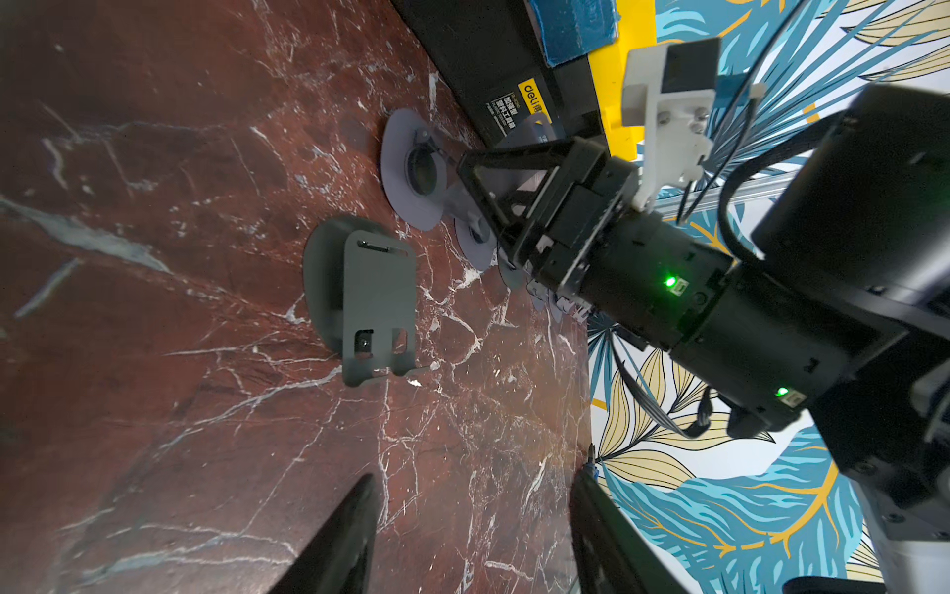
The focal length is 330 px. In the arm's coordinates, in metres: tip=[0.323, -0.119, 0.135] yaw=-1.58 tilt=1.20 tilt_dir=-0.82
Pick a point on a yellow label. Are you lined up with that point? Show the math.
Yellow label: at (529, 87)
Spot straight below the gripper: (242, 446)
Gap right in the picture ~ 0.164 m
Gap up in the picture ~ 0.276 m
Picture right, in the arm's axes = (cos(yaw), sin(yaw)) = (cos(-1.58), sin(-1.58)) = (-0.009, -1.000)
Picture up, in the arm's axes = (-sin(yaw), cos(yaw)) = (1.000, -0.009)
Move = gap right * picture right + gap up * picture up = 0.164 * (-0.009, -1.000) + 0.276 * (1.000, -0.009) = (0.275, -0.166) m
New position = tip + move = (0.323, -0.119) + (0.275, -0.166) = (0.598, -0.285) m
Length of the move = sqrt(0.275**2 + (-0.166)**2) = 0.321 m
Lined up (within 0.02 m)? 0.321 >= 0.02, so no
